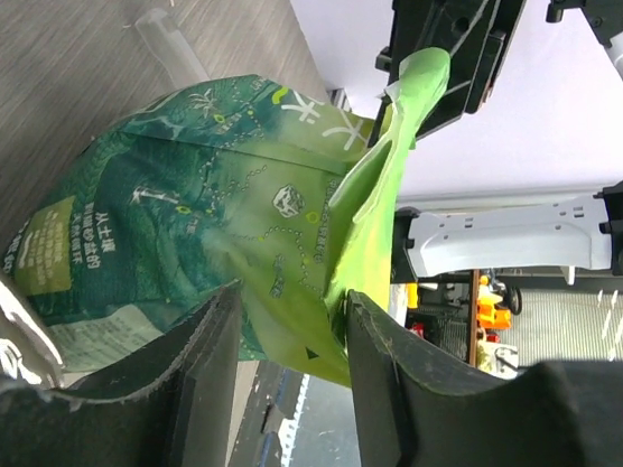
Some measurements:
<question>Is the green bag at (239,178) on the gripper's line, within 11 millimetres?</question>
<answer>No.</answer>
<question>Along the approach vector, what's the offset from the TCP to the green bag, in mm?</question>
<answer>60 millimetres.</answer>
